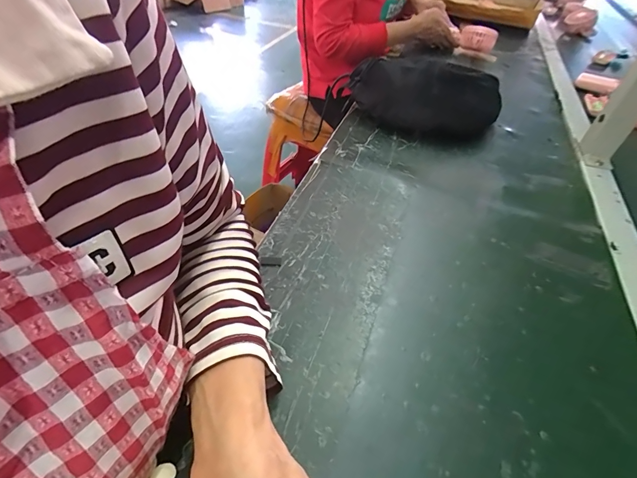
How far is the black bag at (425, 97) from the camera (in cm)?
59.7
